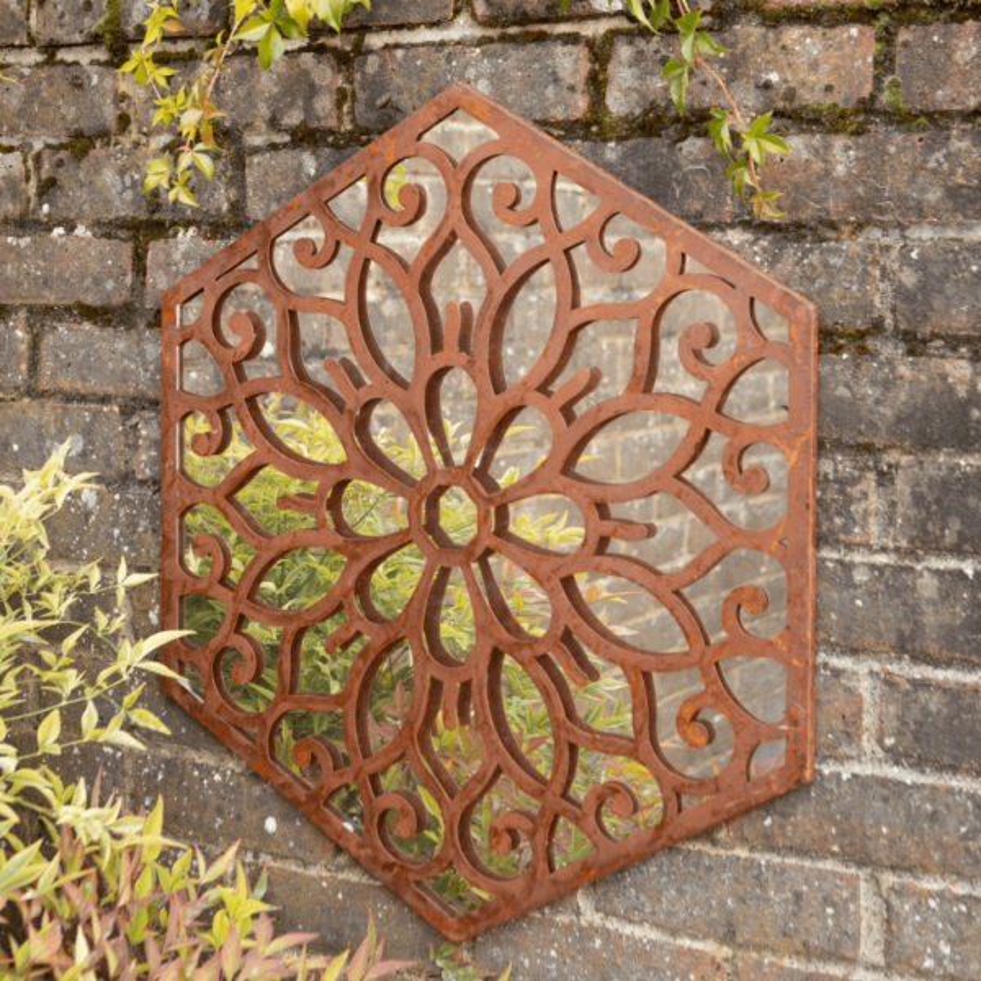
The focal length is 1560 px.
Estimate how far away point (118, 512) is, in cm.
141.2
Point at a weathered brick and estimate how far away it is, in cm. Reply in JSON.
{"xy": [748, 69], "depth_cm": 116.9}
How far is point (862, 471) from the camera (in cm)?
116.4
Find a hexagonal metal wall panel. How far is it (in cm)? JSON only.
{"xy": [443, 537], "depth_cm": 128.4}
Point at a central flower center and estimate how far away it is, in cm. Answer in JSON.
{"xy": [450, 517], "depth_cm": 145.6}
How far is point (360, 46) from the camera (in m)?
1.281
